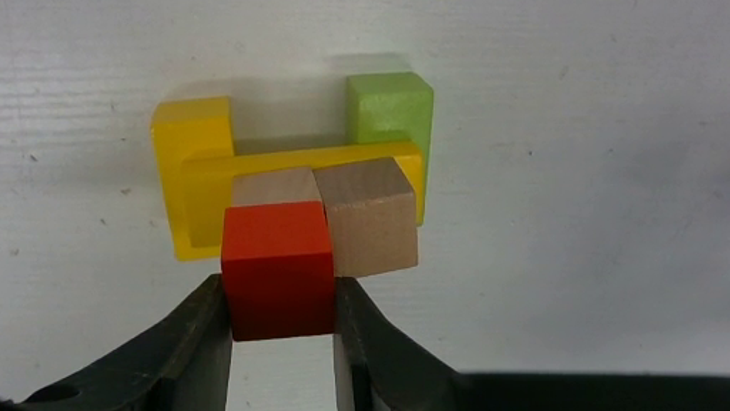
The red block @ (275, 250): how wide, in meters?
0.025 meters
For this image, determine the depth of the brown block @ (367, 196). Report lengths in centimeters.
15.2 centimeters
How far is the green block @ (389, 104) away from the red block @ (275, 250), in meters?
0.074 meters
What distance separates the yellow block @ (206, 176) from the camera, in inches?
6.7 inches
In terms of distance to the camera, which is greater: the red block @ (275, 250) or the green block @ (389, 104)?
The green block
